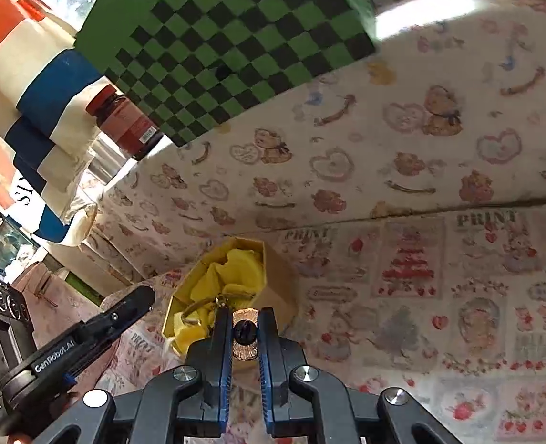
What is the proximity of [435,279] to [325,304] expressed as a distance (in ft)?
0.286

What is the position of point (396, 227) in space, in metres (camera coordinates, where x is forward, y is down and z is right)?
(0.235, 0.003, 0.106)

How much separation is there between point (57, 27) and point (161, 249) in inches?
15.53

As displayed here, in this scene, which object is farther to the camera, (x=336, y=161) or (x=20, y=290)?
(x=20, y=290)

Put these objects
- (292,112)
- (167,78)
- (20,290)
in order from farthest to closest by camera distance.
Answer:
(20,290), (292,112), (167,78)

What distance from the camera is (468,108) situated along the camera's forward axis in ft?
0.473

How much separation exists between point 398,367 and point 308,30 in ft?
0.646

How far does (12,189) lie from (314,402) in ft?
1.840

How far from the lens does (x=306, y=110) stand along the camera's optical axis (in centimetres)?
19.5

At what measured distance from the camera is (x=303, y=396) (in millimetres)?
72

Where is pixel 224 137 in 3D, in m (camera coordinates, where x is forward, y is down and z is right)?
(0.239, -0.072, -0.040)

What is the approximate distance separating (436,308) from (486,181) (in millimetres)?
103

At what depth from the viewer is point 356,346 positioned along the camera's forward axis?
0.180 meters

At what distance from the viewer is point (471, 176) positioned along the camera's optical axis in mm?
180

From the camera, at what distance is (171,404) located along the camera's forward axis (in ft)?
0.205

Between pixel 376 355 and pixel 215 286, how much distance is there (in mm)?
172

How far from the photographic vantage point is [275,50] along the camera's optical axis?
14.3 cm

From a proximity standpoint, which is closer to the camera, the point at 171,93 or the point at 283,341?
the point at 283,341

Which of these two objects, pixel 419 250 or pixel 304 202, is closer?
pixel 419 250

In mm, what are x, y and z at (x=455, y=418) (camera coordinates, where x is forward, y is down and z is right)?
(109, 102, 103)

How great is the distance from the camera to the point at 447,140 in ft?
0.555

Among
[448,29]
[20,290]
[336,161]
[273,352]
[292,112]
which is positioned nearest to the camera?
[273,352]

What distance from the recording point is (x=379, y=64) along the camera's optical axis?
14.9 cm
